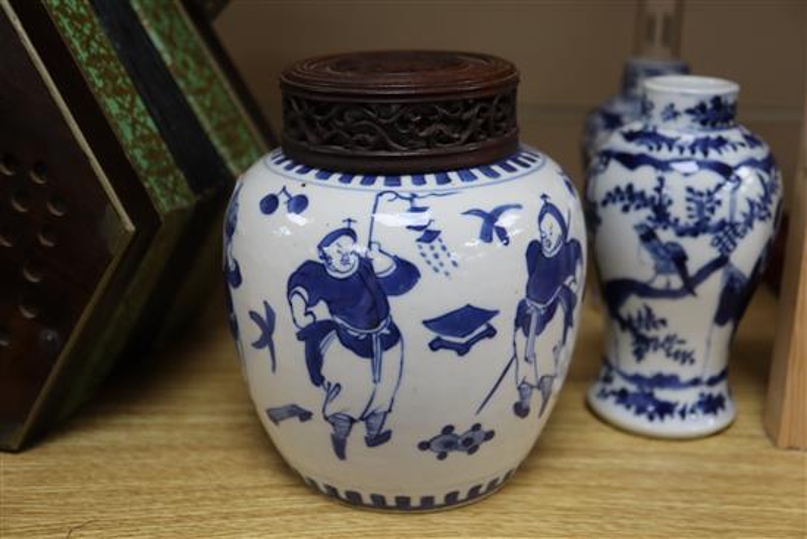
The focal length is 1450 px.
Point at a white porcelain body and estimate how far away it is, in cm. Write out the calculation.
Position in the image: (678, 256)
Edges: (658, 435), (696, 80)
Apparent size = √((696 − 658)² + (435 − 80)²) = 357 px
True size ≈ 17.6 cm
Distance from the camera = focal length × true size / apparent size = 1450 × 17.6 / 357 = 71.5 cm
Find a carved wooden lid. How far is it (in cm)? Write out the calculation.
Position in the image: (398, 112)
Edges: (283, 112), (512, 109)
Apparent size = √((512 − 283)² + (112 − 109)²) = 229 px
True size ≈ 9.9 cm
Distance from the camera = focal length × true size / apparent size = 1450 × 9.9 / 229 = 62.7 cm
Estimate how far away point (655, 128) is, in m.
0.71
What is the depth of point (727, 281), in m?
0.71
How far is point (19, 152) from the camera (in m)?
0.67
